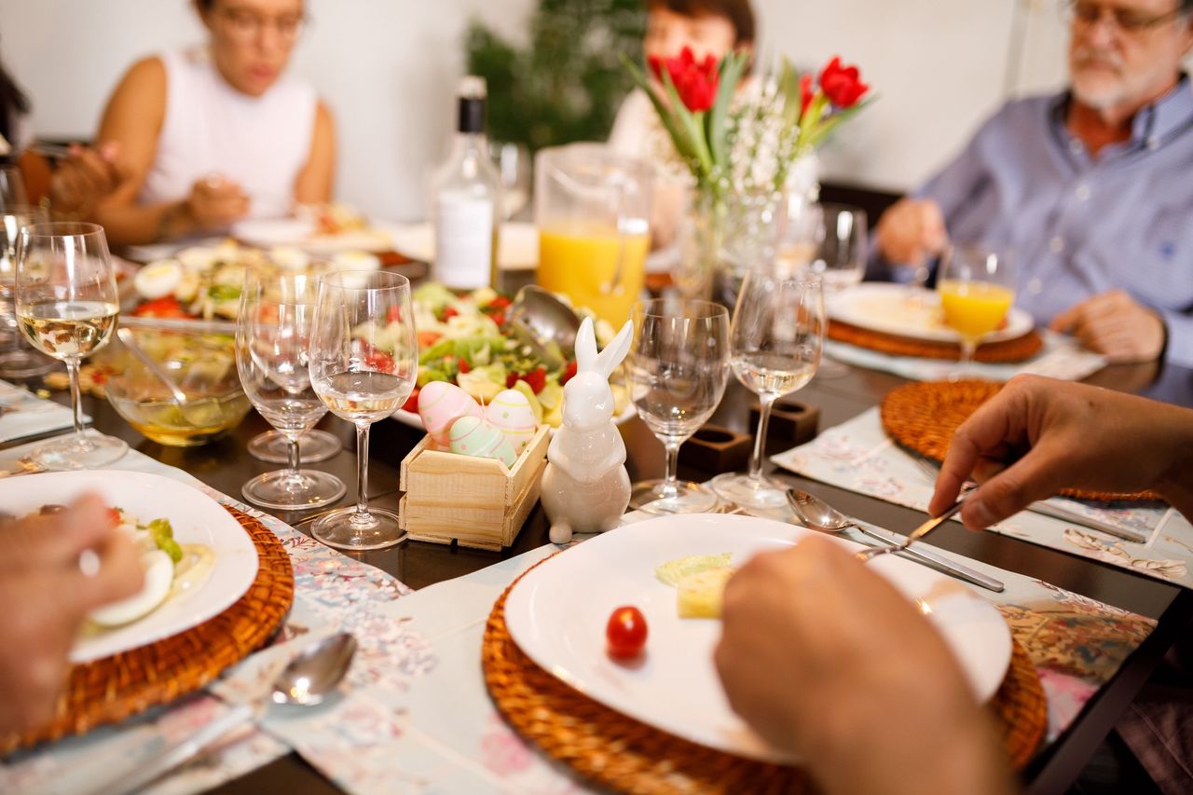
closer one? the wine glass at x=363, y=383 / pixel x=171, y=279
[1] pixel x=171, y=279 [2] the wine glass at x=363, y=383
2
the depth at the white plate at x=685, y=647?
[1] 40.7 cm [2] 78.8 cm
2
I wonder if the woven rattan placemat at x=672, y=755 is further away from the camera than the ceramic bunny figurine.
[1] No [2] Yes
1
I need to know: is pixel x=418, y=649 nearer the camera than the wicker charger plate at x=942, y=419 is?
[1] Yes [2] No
1
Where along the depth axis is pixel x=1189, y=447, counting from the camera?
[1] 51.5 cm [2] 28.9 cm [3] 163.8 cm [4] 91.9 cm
4
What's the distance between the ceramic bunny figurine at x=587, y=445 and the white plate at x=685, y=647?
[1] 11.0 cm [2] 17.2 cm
2
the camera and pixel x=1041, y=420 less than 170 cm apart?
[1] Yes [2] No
1
